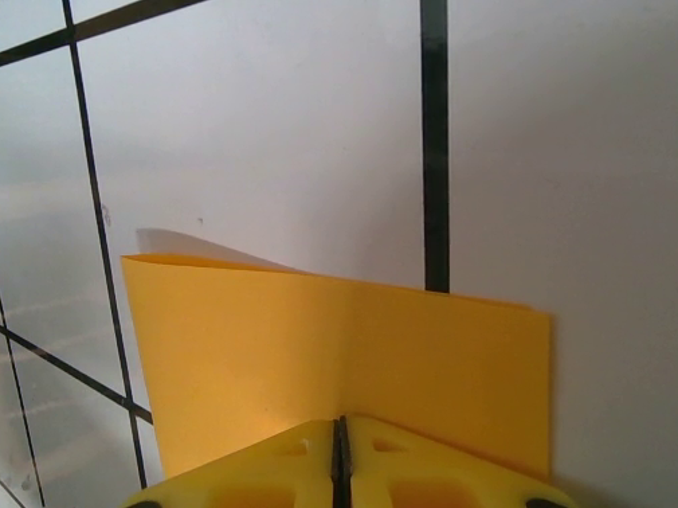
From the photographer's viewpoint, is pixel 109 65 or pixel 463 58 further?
pixel 109 65

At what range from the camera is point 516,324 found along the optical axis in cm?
6.9

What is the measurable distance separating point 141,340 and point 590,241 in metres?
0.110

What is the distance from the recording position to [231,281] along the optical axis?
4.10 inches

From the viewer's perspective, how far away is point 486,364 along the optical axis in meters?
0.073

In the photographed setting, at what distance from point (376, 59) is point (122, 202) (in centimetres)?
8.1

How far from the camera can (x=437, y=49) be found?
68 mm

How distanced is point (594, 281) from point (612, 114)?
1.9 centimetres

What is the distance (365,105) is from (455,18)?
17 millimetres

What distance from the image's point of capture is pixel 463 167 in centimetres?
6.9

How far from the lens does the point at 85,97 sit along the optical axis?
12.9cm

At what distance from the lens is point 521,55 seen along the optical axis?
61 millimetres

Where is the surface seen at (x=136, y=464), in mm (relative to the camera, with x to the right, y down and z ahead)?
(-61, 63, 158)

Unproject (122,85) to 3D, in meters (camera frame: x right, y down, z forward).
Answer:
(-0.048, -0.038, 0.117)

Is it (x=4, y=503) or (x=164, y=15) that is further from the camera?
(x=4, y=503)

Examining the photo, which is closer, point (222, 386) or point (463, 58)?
point (463, 58)

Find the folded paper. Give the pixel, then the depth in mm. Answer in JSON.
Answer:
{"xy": [305, 346], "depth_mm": 95}

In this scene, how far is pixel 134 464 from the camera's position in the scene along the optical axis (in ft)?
0.521
